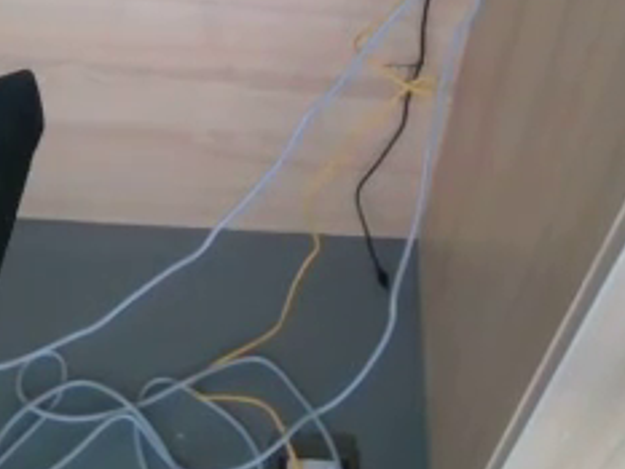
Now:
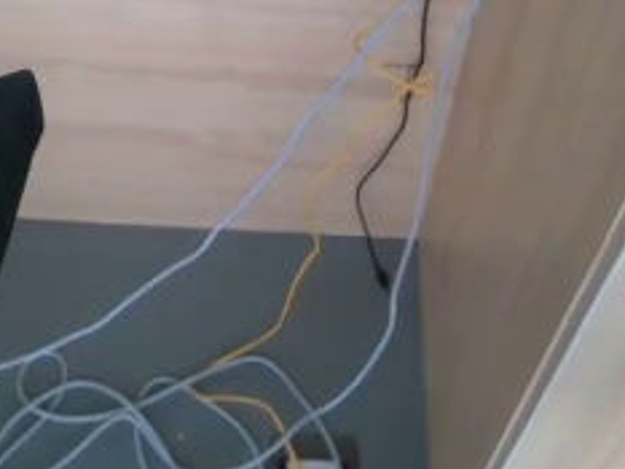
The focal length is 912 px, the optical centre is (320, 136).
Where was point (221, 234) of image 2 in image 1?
[220, 234]
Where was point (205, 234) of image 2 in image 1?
[204, 234]
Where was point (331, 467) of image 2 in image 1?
[331, 467]
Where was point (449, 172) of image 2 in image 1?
[449, 172]
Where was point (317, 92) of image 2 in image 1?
[317, 92]
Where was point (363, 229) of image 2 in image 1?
[363, 229]
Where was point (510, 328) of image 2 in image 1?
[511, 328]
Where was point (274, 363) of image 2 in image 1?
[274, 363]
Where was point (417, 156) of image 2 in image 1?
[417, 156]
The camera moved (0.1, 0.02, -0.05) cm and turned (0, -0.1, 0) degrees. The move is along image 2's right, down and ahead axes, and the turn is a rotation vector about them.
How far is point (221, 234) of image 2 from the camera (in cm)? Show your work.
Same point in image 1: (220, 234)
Lens distortion: small
With the camera's turn undone = (220, 234) rotated by (0, 0.1, 0) degrees = (222, 234)
Shift in x = 222 − 221 = 1 px, too small to triangulate
Depth ≈ 136.8 cm
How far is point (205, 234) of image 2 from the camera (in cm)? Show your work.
Same point in image 1: (204, 234)
Lens distortion: small
With the camera's turn undone = (204, 234) rotated by (0, 0.1, 0) degrees = (206, 234)
Shift in x = 206 − 205 = 1 px, too small to triangulate
Depth ≈ 136.5 cm
